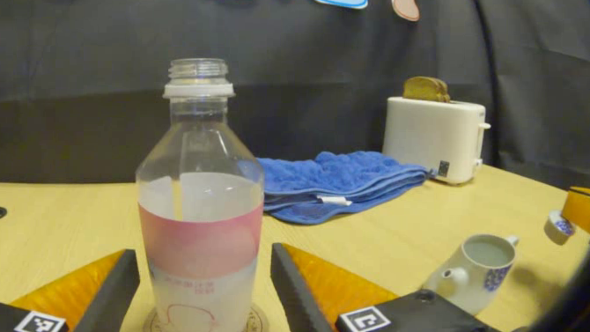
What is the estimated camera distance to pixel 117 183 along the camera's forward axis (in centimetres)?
41.5

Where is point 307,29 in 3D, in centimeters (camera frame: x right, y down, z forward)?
(4.1, -28.3, 47.7)

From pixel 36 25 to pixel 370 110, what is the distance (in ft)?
2.21

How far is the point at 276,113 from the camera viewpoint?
18.85 inches

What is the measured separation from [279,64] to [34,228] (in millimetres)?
481

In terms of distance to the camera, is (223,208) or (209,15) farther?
(209,15)

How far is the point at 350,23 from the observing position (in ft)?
1.71

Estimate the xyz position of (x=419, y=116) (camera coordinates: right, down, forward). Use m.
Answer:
(0.244, -0.092, 0.495)

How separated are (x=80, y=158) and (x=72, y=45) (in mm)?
226

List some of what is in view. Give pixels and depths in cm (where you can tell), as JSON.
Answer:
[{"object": "folded blue towel", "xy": [337, 181]}, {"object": "teapot", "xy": [474, 269]}, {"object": "water bottle", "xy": [201, 221]}, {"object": "white toaster", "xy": [434, 137], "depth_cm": 48.9}]

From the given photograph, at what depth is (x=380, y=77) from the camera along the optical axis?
584 millimetres

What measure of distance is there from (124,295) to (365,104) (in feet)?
1.85

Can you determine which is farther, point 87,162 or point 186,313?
point 87,162

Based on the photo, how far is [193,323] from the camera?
0.403 ft

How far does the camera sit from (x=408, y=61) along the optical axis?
0.63 meters

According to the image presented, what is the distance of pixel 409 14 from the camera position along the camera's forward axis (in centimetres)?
57.8

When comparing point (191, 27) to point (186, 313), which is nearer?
point (186, 313)

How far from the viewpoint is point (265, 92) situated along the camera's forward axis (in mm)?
463
